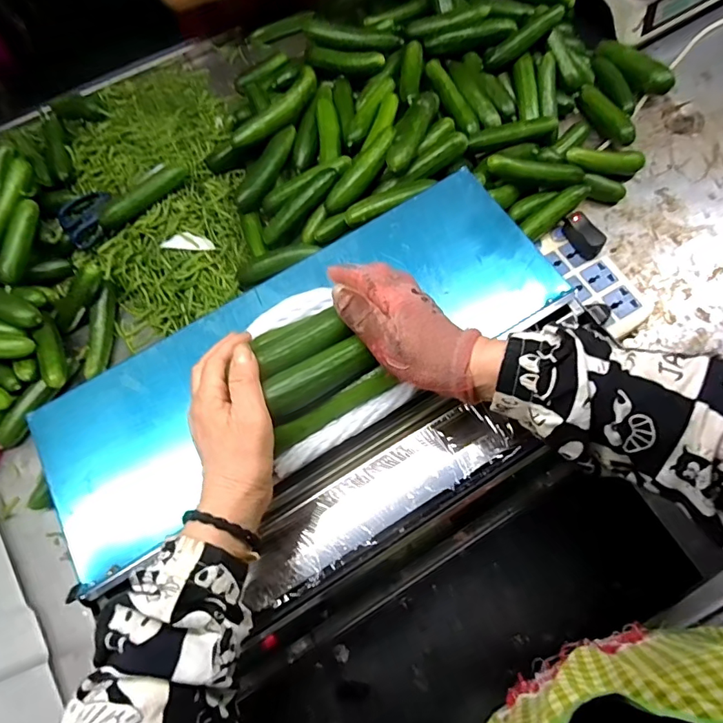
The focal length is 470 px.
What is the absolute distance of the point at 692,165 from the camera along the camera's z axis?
2.116 ft

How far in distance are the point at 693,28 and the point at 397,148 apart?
55.4cm

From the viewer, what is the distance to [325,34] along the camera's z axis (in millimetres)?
668

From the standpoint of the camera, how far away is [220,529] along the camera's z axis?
1.015 ft

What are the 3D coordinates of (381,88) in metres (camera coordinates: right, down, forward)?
(0.028, -0.386, 0.657)

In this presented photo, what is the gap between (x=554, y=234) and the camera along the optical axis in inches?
23.75

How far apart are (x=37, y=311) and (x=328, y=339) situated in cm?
44.6

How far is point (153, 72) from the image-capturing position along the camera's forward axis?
788mm

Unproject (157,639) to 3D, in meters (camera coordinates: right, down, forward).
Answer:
(-0.116, 0.158, 0.272)

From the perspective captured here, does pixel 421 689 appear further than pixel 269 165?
No

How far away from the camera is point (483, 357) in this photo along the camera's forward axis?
32.6 centimetres

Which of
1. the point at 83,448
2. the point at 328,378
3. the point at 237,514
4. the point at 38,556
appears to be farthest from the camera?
the point at 38,556

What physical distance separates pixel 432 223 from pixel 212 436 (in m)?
0.292

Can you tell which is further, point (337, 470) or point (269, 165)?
point (269, 165)

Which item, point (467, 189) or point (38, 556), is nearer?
point (467, 189)

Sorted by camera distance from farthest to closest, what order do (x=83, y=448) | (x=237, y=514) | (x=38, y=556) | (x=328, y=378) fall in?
(x=38, y=556), (x=83, y=448), (x=328, y=378), (x=237, y=514)

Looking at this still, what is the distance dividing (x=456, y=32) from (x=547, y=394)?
0.610 meters

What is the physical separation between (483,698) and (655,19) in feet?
2.915

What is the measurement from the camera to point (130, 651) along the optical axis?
10.50 inches

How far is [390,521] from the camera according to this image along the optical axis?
377mm

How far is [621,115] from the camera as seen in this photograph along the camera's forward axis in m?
0.645

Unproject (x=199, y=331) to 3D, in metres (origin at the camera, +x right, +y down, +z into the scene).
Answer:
(-0.155, -0.029, 0.454)

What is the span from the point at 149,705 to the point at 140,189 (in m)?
0.598
